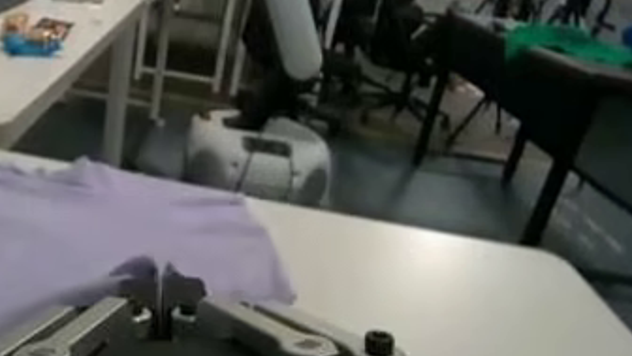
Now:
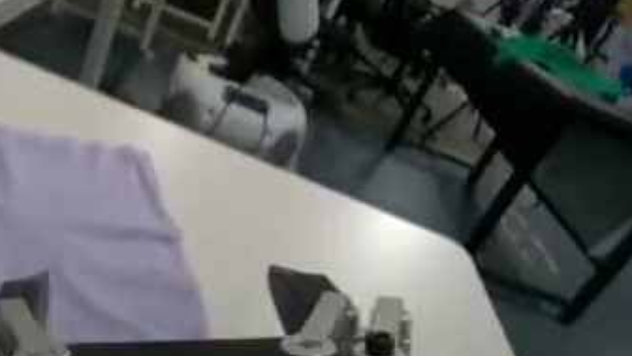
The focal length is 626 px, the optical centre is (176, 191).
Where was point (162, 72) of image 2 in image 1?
[178, 137]
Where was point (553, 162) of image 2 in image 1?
[592, 143]
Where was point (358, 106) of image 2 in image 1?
[374, 127]
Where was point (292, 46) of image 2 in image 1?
[299, 83]
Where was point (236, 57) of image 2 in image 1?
[246, 106]
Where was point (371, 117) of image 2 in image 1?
[390, 135]
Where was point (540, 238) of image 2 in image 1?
[594, 219]
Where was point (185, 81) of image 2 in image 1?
[203, 141]
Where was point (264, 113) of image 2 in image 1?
[287, 156]
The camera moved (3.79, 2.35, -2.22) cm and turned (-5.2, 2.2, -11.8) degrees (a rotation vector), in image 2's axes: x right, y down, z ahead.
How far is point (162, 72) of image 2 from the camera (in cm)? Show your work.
In image 1: (178, 137)
Lens distortion: small
Corrected for the turn = (178, 137) rotated by (5.2, -2.2, 11.8) degrees = (171, 79)
Shift in x = 171 - 162 = 9 px, too small to triangulate
Depth by eye: about 297.0 cm
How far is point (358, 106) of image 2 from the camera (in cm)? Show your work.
In image 1: (374, 127)
Lens distortion: small
Corrected for the turn = (374, 127) rotated by (5.2, -2.2, 11.8) degrees = (365, 110)
Shift in x = 365 - 358 = 7 px, too small to triangulate
Depth by eye: about 366.0 cm
